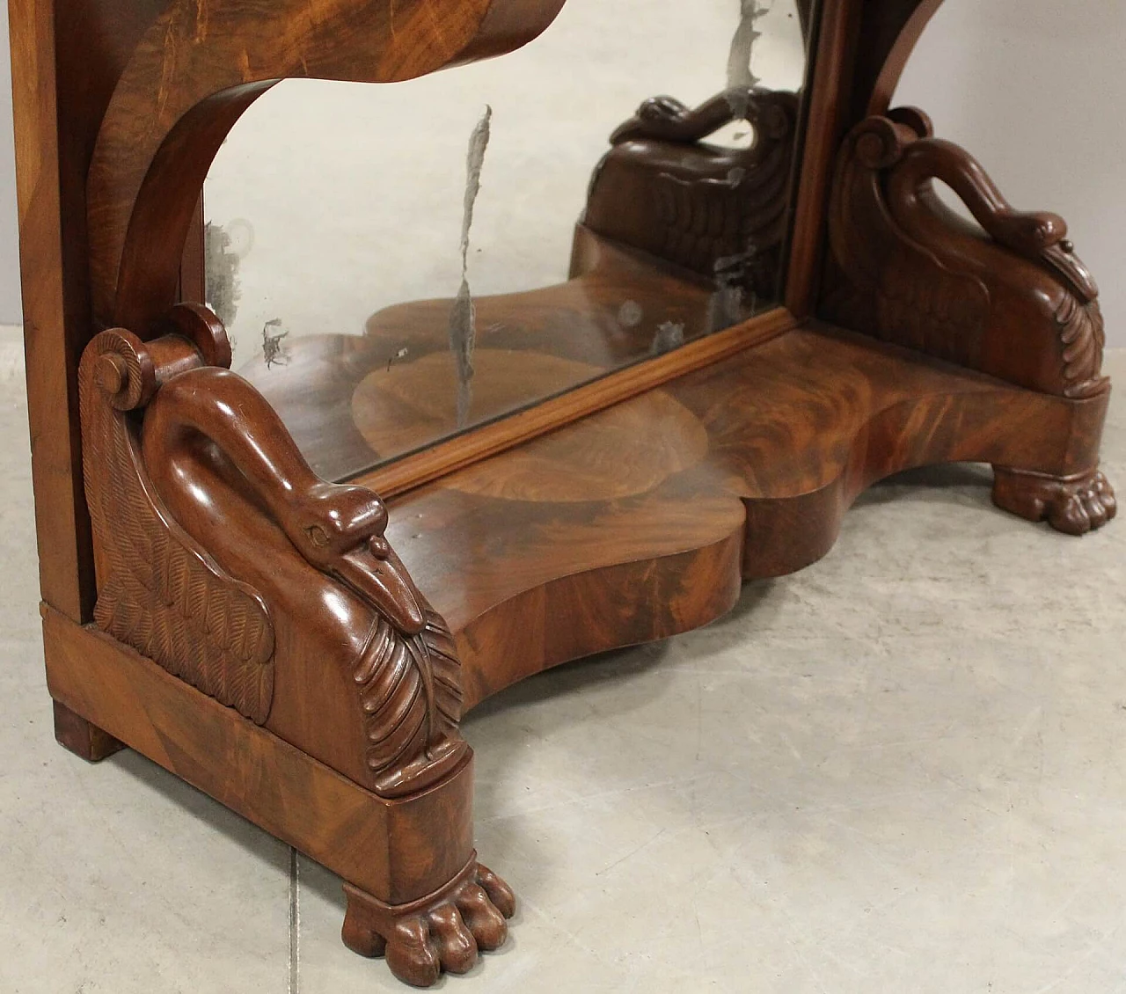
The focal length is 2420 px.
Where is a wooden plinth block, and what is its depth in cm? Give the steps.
Pixel: (266, 769)
Edges: (47, 654), (458, 870)
Size in the image = sqrt((458 - 47)^2 + (870 - 654)^2) = 464 px
Actual size ≈ 33.8 cm
Distance from the camera = focal length * actual size / size in the image = 2420 * 33.8 / 464 = 176.3 cm
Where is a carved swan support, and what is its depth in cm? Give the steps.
Pixel: (288, 619)
Edges: (108, 332), (491, 946)
Size in the image = sqrt((491 - 108)^2 + (946 - 332)^2) = 724 px
Actual size ≈ 50.9 cm
Distance from the camera = focal length * actual size / size in the image = 2420 * 50.9 / 724 = 170.1 cm
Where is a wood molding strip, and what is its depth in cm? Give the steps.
Pixel: (572, 405)
Edges: (359, 483), (792, 317)
Size in the image = sqrt((792 - 359)^2 + (483 - 317)^2) = 464 px
Actual size ≈ 42.9 cm
Distance from the camera = focal length * actual size / size in the image = 2420 * 42.9 / 464 = 223.7 cm
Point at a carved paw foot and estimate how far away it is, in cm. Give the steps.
Pixel: (433, 925)
Edges: (345, 944), (514, 908)
Size in the image = sqrt((514 - 345)^2 + (944 - 908)^2) = 173 px
Actual size ≈ 12.2 cm
Distance from the camera = focal length * actual size / size in the image = 2420 * 12.2 / 173 = 170.7 cm
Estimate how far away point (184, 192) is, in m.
1.72
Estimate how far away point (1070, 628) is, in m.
2.22
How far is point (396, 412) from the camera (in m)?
2.12
